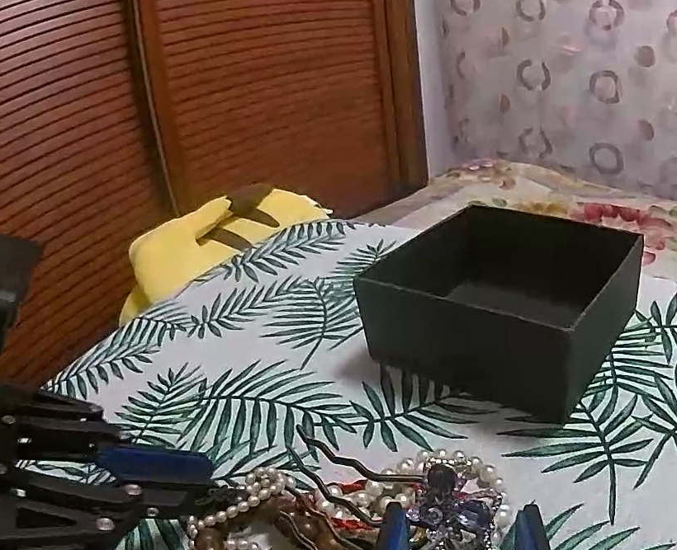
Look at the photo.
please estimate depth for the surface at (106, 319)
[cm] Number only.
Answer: 94.7
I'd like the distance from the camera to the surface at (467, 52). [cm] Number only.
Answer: 216.2
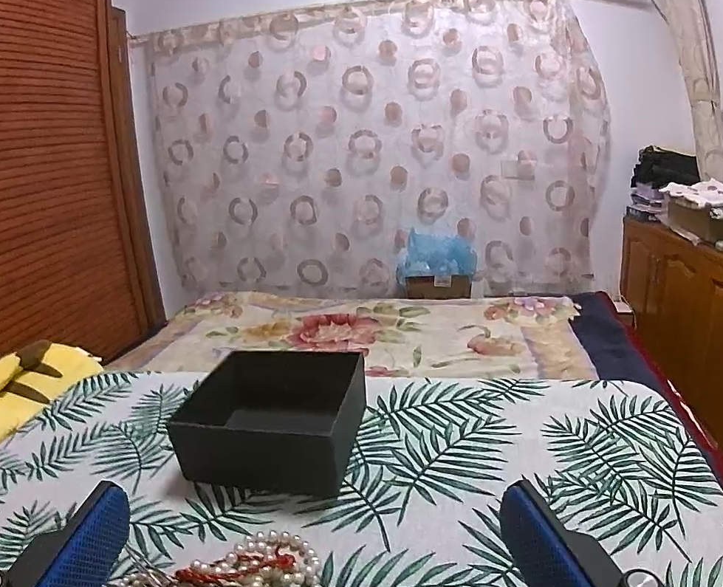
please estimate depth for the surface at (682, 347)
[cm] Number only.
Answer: 148.0
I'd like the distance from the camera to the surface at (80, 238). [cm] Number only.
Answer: 113.0
